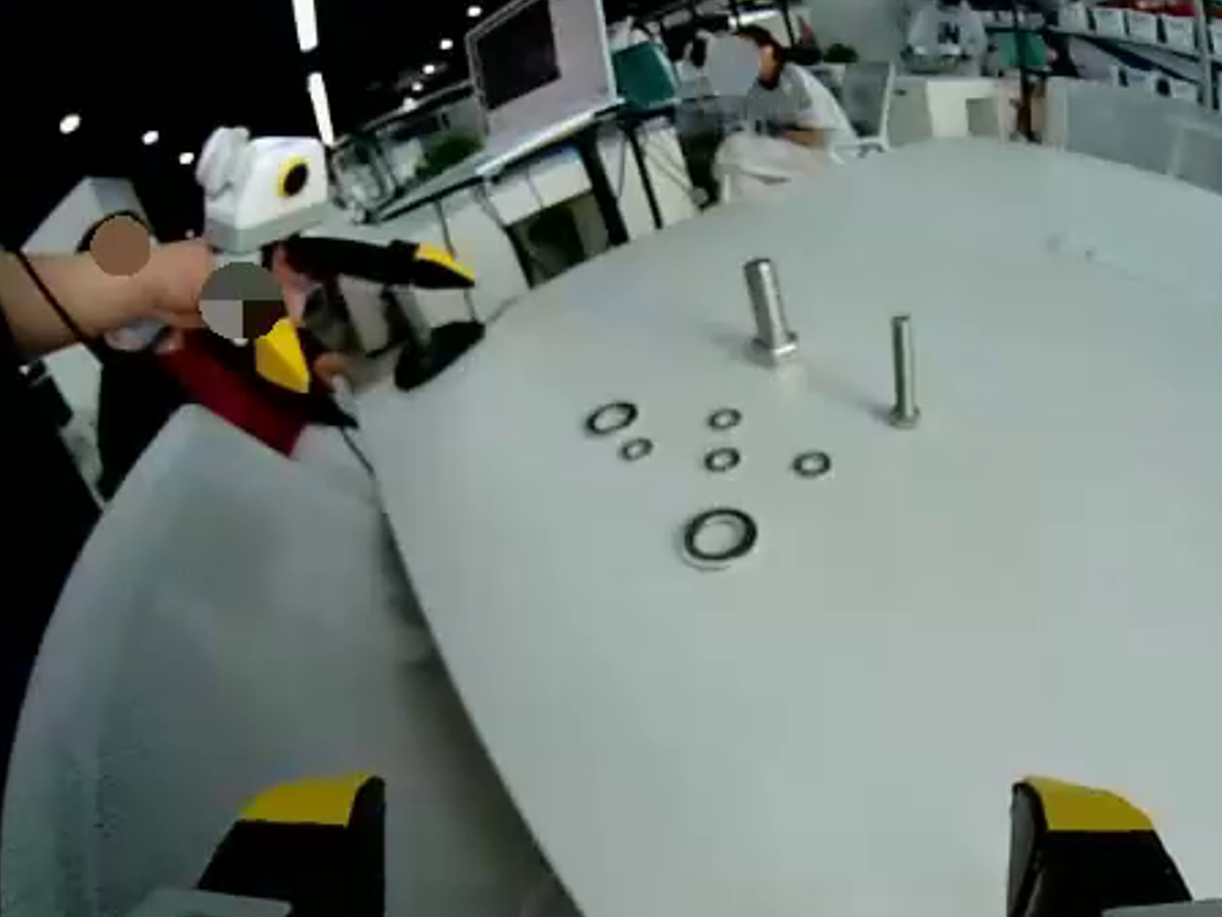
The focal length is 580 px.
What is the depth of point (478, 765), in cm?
20.7
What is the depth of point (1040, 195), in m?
0.504
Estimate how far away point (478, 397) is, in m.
0.446
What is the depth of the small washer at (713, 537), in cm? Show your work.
Real size ≈ 3.3 cm
Edge pixels: (683, 537), (756, 537)
Size in pixels = 756 − 683 = 73 px
Distance from the camera = focal length × real size / size in pixels = 580 × 3.3 / 73 = 26.2 cm
